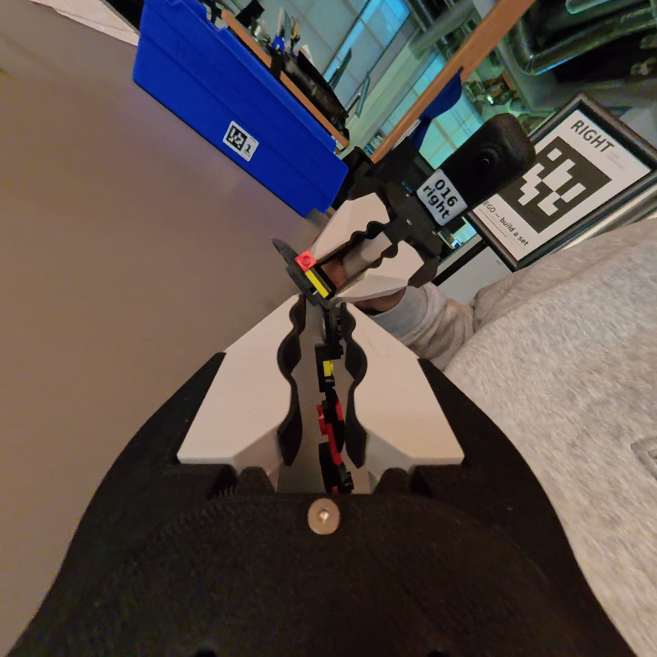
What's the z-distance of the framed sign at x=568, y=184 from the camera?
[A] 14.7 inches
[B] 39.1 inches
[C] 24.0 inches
[C] 24.0 inches

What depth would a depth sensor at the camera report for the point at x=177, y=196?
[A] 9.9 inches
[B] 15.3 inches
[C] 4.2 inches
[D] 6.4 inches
[A] 9.9 inches

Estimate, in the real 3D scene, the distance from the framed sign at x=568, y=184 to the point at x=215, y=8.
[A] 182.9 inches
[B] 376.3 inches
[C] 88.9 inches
[A] 182.9 inches

